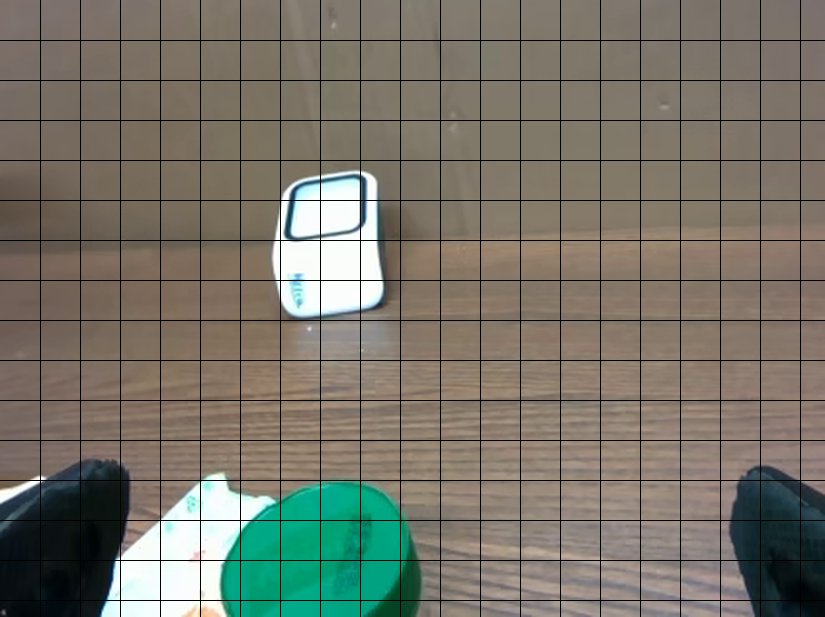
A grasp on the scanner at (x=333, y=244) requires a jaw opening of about 0.091 m.
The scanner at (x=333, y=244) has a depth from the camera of 0.524 m.
